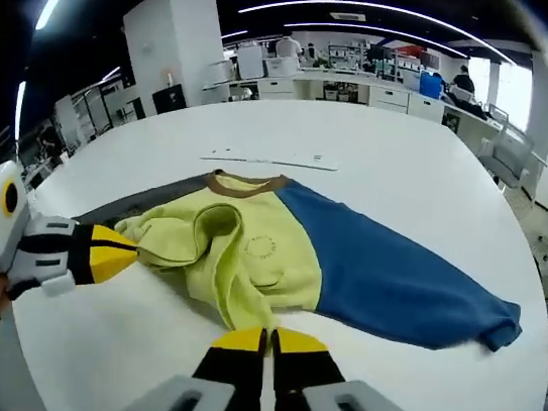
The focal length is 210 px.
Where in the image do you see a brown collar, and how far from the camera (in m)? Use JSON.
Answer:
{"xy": [244, 184], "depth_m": 0.342}

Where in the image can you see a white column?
[179,40]

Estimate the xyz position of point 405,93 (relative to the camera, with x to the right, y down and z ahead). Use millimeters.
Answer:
(1261, -1119, 1566)

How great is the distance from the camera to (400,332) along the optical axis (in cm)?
14.5

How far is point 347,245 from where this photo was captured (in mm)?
230

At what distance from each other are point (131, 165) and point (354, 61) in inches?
230.67

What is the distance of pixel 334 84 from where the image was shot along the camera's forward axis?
157.38 inches

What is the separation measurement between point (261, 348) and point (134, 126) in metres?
1.388

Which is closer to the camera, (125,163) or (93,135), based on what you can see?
(125,163)

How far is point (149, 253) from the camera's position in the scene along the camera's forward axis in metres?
0.180

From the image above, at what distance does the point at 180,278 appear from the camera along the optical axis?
0.697 ft

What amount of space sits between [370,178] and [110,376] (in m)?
0.459

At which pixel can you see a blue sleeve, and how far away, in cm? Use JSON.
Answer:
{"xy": [396, 283], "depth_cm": 18.5}

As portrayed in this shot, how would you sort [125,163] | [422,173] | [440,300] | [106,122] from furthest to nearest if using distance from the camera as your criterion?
[106,122], [125,163], [422,173], [440,300]

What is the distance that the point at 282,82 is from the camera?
6.311 feet

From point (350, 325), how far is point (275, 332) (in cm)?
10.3

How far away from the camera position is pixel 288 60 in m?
1.827

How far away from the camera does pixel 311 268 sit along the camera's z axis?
20.5 centimetres

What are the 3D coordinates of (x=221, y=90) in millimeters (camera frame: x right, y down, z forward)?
(-713, -1649, 2636)

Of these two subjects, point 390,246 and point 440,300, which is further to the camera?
point 390,246
